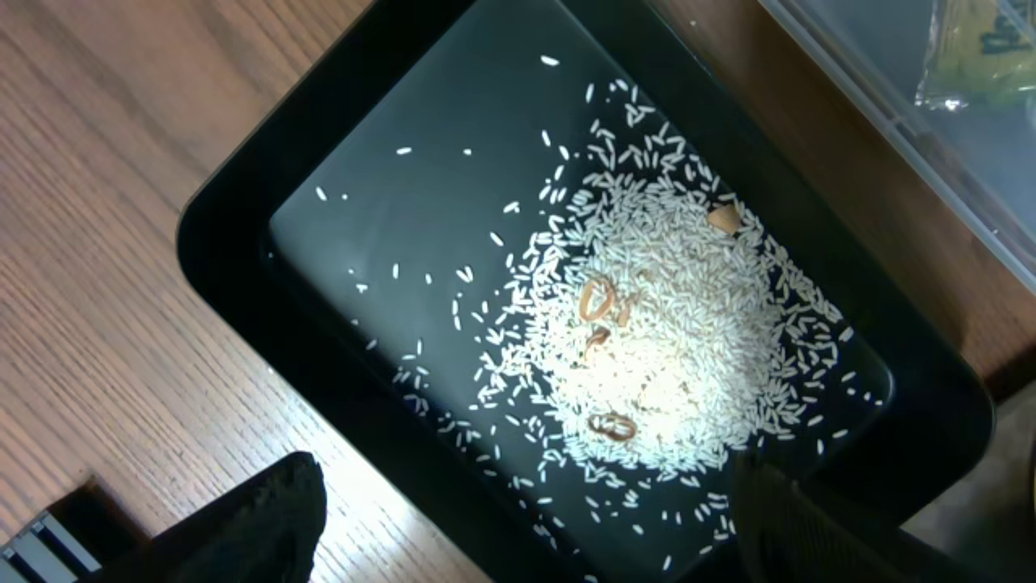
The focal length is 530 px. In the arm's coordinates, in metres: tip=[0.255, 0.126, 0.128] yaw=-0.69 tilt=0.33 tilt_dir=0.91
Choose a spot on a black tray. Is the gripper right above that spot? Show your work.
Black tray: at (271, 243)
Where the gripper would land: (523, 332)
Gap right in the picture: about -0.111 m
Gap up in the picture: about 0.038 m
Picture right, in the arm's axes = (cos(yaw), sin(yaw)) = (cos(-0.69), sin(-0.69)) = (0.771, -0.637)
Picture up, in the arm's axes = (-sin(yaw), cos(yaw)) = (0.637, 0.771)
Move = gap right * picture right + gap up * picture up = -0.111 * (0.771, -0.637) + 0.038 * (0.637, 0.771) = (-0.061, 0.100) m
Target = tip + move = (0.255, 0.126) + (-0.061, 0.100) = (0.194, 0.226) m
Distance to move = sqrt((-0.061)^2 + 0.100^2) = 0.117 m
Lined up (within 0.02 m)? 0.117 >= 0.02, so no
